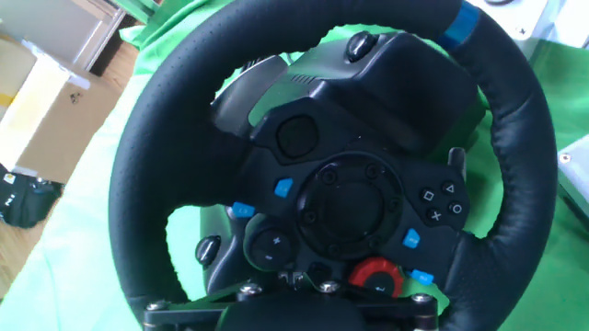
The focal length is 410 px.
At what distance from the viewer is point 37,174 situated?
1.64m

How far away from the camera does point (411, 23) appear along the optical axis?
223 mm

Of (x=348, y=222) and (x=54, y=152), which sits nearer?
(x=348, y=222)

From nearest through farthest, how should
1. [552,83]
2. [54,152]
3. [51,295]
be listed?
[552,83], [51,295], [54,152]

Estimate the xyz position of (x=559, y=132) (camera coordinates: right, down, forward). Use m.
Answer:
(0.228, -0.025, 0.364)

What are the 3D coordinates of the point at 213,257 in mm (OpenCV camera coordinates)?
(-70, 80, 344)

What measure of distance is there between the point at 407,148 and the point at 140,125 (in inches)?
8.10

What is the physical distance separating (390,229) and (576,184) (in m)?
0.14

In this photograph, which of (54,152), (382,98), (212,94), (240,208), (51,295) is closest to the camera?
(212,94)

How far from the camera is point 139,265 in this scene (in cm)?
21.8

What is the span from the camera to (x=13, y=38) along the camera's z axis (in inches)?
63.98

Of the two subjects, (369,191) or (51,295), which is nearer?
(369,191)

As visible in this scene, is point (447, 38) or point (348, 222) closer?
point (447, 38)

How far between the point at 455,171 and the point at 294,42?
0.445ft

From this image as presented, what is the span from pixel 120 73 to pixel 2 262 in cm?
124.3

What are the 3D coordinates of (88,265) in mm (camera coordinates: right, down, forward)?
(-282, 140, 565)

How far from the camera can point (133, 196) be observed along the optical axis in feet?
0.69

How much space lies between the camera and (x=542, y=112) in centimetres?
25.6

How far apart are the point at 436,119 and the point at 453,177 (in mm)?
73

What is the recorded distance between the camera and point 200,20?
547 mm

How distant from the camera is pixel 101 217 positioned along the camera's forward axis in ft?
1.91

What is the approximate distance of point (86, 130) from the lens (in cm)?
170.5

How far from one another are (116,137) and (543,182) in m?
0.54
